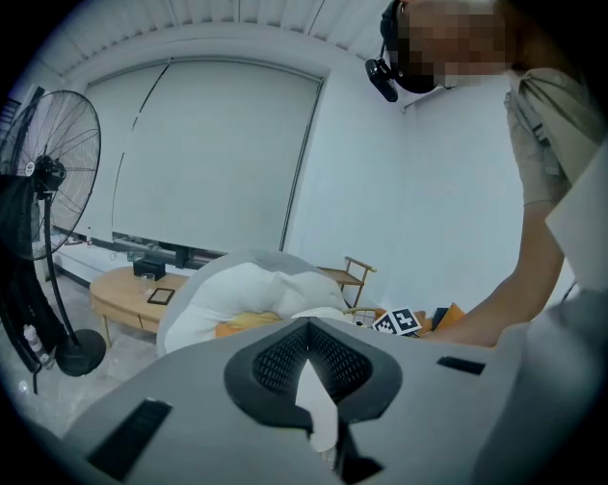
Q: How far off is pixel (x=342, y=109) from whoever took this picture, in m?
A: approx. 1.003 m
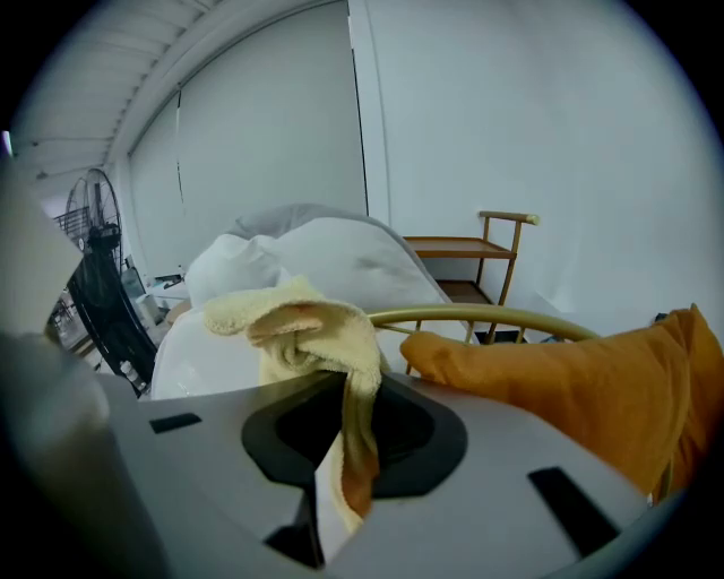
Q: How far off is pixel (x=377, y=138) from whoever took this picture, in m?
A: approx. 0.605 m
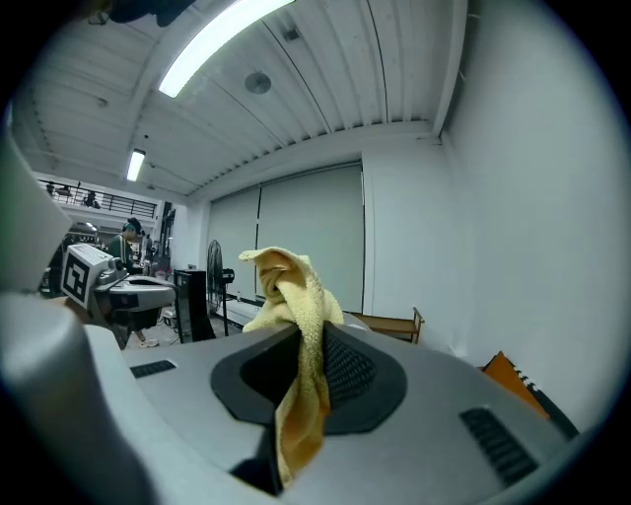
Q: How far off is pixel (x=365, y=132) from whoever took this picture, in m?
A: approx. 1.522 m
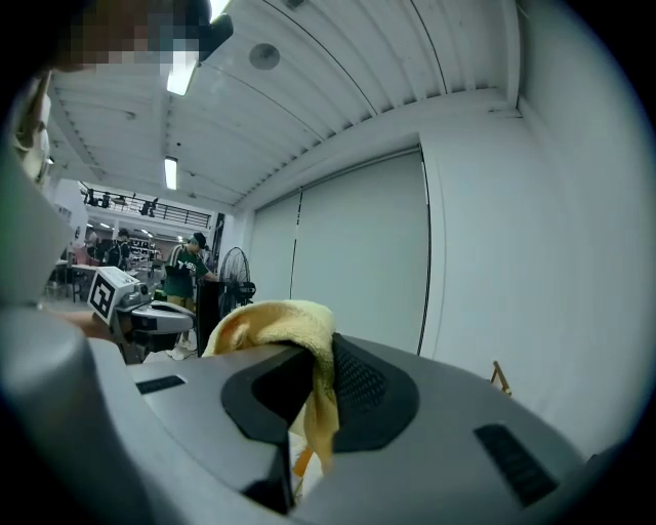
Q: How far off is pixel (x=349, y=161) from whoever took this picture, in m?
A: approx. 1.659 m
